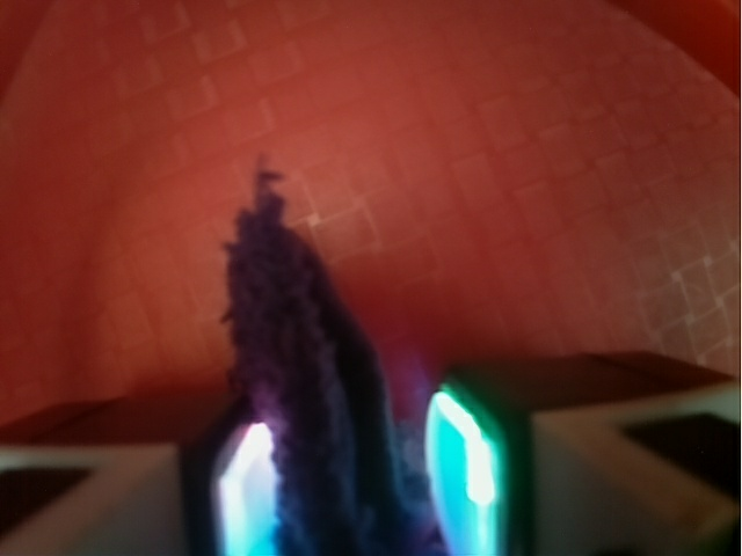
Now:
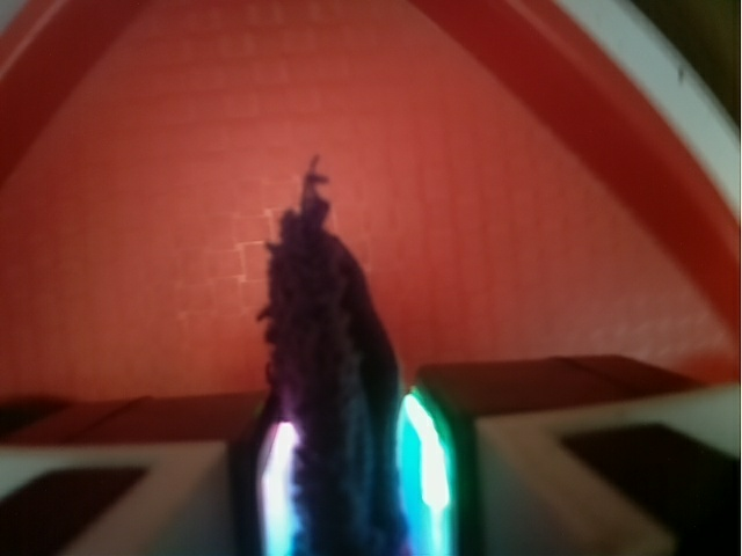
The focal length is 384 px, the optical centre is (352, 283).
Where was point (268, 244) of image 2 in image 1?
moved
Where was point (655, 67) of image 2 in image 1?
out of view
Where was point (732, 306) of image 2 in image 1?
out of view
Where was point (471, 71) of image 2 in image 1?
out of view
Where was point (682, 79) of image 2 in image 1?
out of view
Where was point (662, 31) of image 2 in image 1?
out of view
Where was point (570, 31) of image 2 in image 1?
out of view
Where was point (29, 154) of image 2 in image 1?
out of view
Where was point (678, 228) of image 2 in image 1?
out of view
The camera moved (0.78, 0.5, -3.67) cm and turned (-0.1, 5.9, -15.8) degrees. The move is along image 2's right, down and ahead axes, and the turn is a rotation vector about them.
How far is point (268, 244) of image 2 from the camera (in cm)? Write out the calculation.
In image 1: it moved, so can't triangulate
Depth ≈ 9.7 cm
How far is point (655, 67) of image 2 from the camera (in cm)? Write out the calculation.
In image 1: out of view, so can't triangulate
Depth ≈ 11.1 cm
